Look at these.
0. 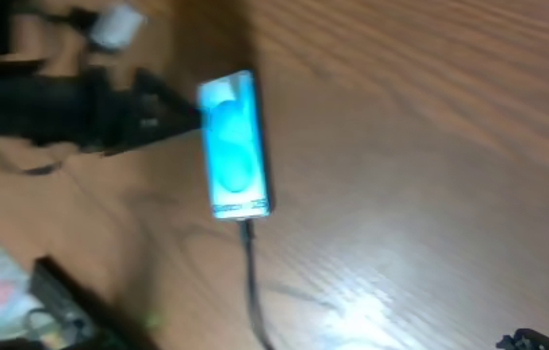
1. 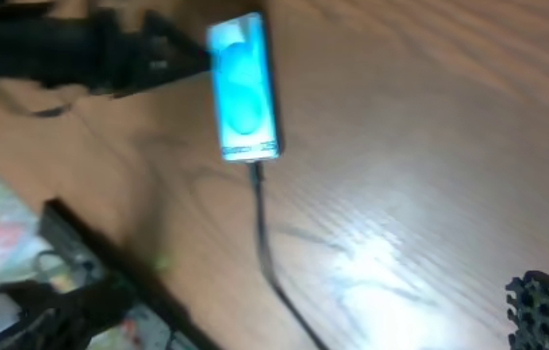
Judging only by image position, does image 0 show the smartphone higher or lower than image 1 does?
lower
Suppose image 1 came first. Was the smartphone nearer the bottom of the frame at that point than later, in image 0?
no
